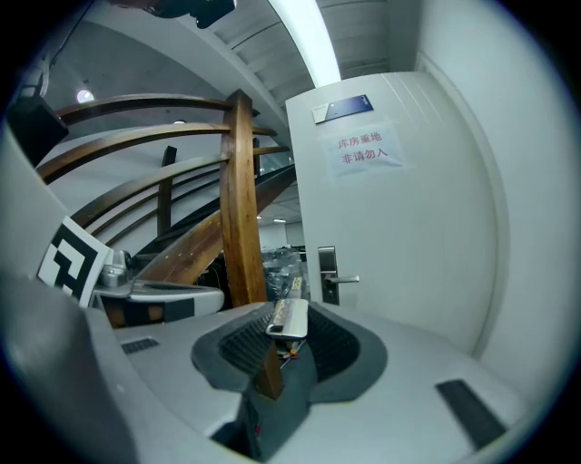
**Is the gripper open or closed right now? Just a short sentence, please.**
The gripper's dark, ribbed fingers look open, with a gap between them.

**The spot at (288, 317) is how far from the camera? Reply in plain English.**
The z-distance from the camera to the spot at (288, 317) is 4 inches.

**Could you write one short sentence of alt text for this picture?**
A fisheye view from a gripper shows a pale door with a red-lettered sign beside a wooden staircase railing.

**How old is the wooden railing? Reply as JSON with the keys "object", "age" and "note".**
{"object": "wooden railing", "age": null, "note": "The photo can't show how old the railing is."}

